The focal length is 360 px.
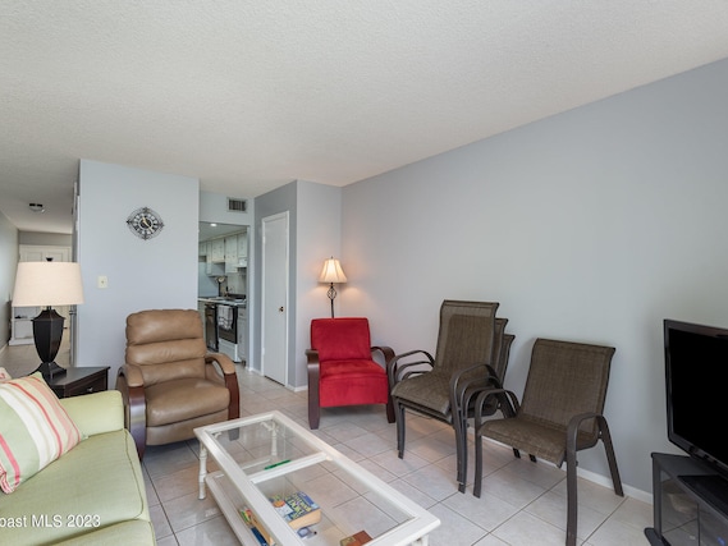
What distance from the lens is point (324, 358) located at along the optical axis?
11.7 ft

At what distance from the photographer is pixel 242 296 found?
645 cm

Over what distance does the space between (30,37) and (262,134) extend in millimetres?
1407

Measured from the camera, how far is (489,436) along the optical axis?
212 centimetres

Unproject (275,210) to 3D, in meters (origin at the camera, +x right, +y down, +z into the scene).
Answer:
(-1.12, -0.78, 4.45)

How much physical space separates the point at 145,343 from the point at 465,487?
103 inches

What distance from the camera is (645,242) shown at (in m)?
2.20

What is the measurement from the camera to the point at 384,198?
3.89 metres

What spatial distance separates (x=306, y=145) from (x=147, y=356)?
7.13 feet

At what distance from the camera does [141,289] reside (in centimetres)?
357

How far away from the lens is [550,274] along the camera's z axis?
8.53 ft

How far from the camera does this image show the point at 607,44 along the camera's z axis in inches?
71.1

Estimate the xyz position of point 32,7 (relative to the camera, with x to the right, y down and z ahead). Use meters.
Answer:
(-1.38, -1.10, 1.43)

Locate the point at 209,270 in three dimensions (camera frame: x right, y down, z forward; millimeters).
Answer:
(-3191, -52, 7226)

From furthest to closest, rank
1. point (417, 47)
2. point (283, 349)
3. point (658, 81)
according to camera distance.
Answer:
point (283, 349) > point (658, 81) > point (417, 47)

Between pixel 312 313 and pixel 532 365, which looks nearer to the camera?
pixel 532 365

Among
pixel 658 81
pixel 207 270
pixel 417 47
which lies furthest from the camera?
pixel 207 270

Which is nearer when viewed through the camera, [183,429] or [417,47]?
[417,47]

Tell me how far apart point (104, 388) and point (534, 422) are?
3103 millimetres

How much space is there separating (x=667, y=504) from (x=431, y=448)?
56.0 inches

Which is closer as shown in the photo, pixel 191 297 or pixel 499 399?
pixel 499 399

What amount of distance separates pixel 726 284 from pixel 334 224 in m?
3.37

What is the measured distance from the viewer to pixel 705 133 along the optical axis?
2008mm
